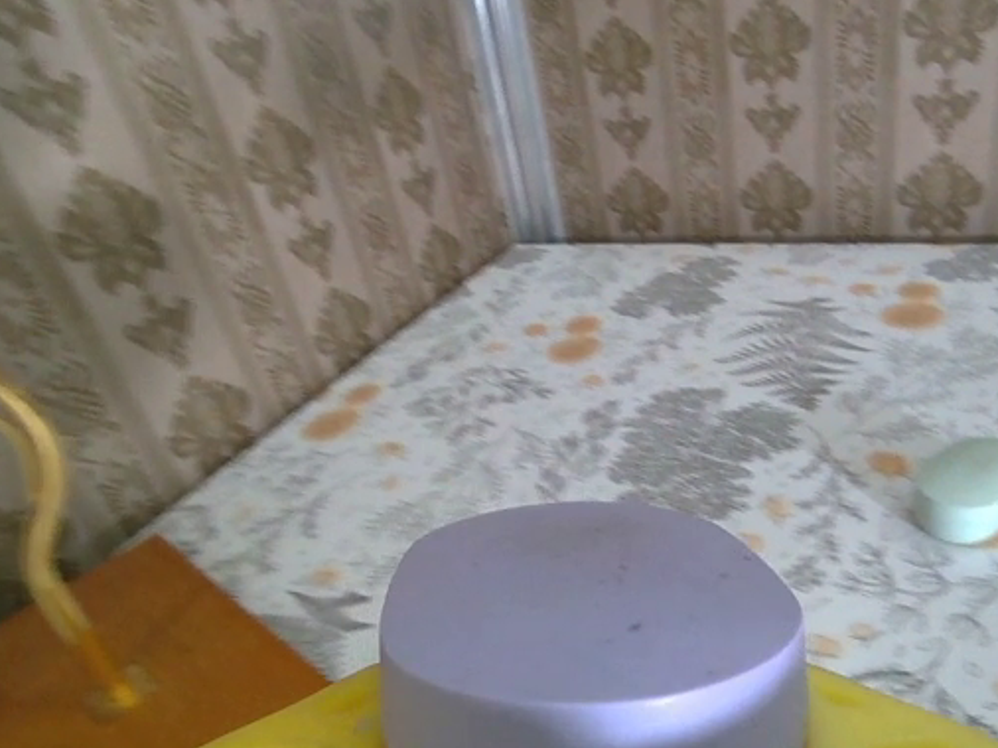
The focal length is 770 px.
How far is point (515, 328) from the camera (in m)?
0.621
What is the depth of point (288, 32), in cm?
54.6
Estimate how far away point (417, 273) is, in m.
0.695
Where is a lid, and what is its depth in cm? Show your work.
Position in the image: (588, 654)
Opposite edges: (381, 656), (803, 656)
Apparent span = 803 − 381 = 422 px
Physical span ≈ 3.4 cm
Depth = focal length × physical span / apparent span = 770 × 3.4 / 422 = 6.2 cm
